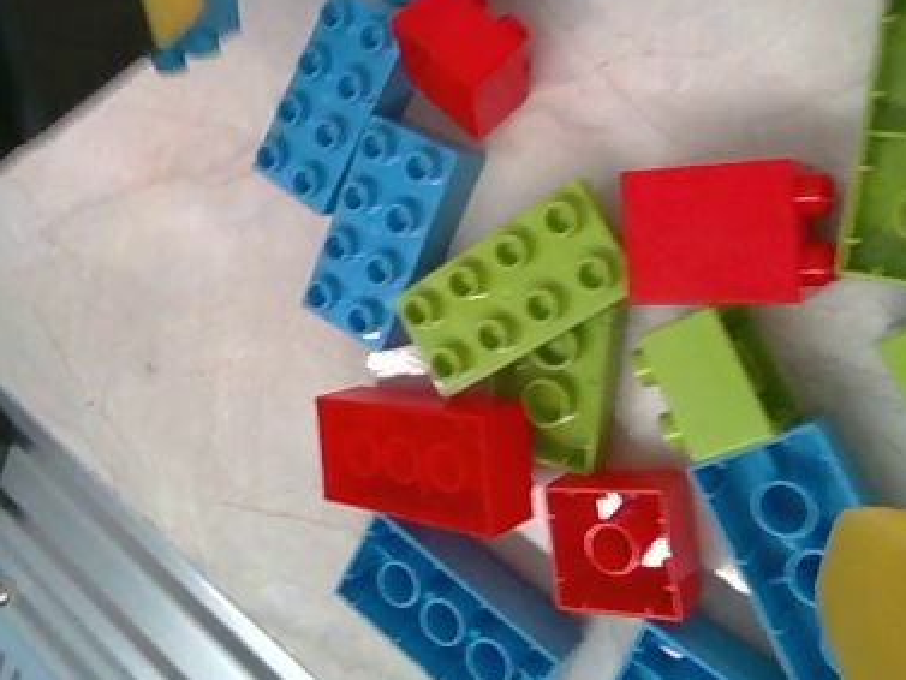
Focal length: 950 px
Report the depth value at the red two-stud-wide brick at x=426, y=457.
Maybe 25 cm.
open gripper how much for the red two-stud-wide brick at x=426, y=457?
About 3 cm, judging by the image.
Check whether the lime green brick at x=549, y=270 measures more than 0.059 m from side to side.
No
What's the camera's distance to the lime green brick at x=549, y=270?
It's about 24 cm away.
